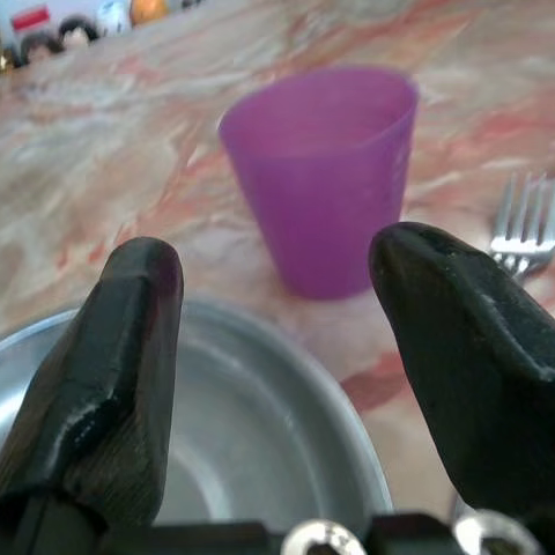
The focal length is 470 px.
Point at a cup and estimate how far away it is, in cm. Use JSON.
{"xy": [322, 174], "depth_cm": 14.7}
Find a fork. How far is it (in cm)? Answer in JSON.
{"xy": [525, 226], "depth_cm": 20.8}
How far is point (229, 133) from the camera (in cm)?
17.2
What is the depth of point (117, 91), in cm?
52.2
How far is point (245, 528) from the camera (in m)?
0.06
